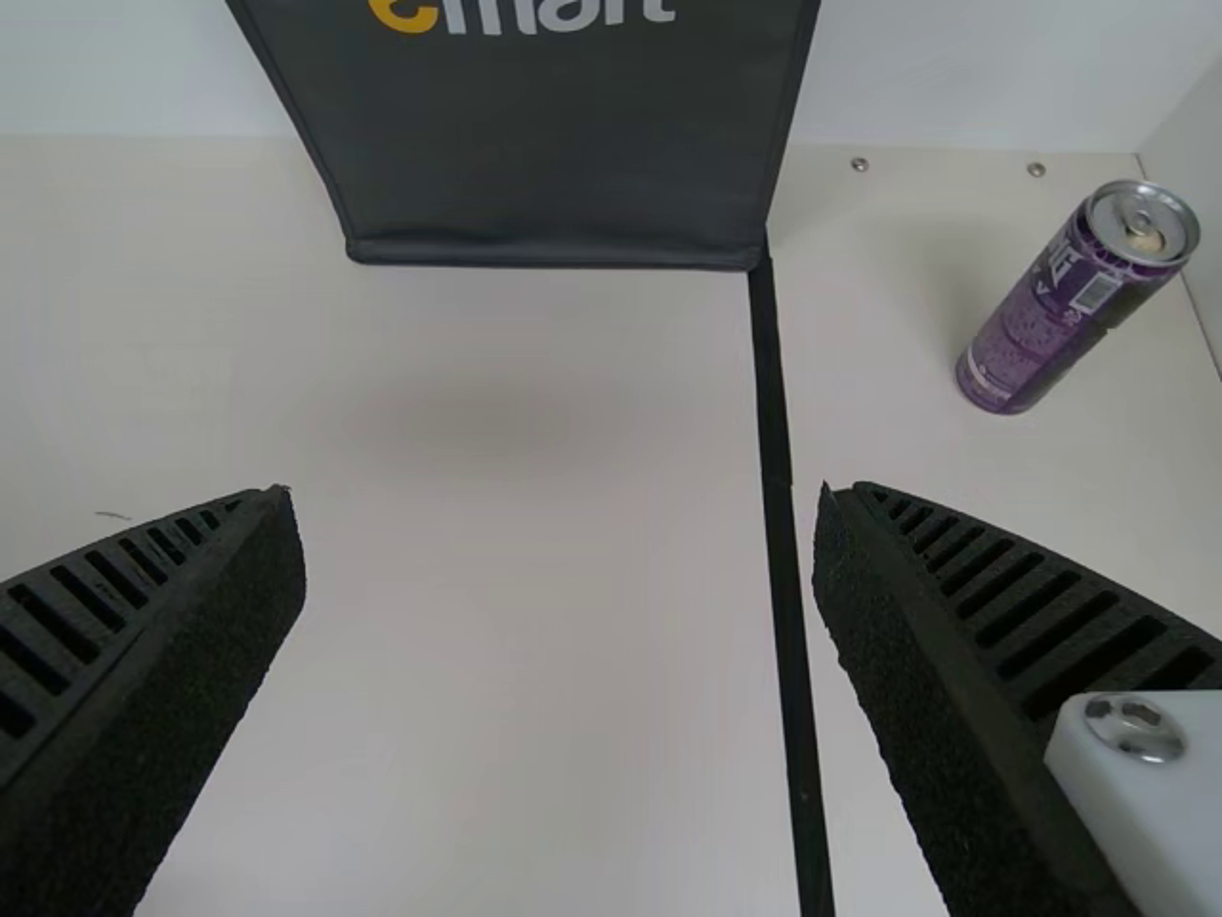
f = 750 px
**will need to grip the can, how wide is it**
Approx. 5.3 centimeters.

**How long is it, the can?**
Approx. 15.7 centimeters.

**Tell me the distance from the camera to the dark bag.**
Approx. 44.5 centimeters.

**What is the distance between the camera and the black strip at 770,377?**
Approx. 50.5 centimeters.

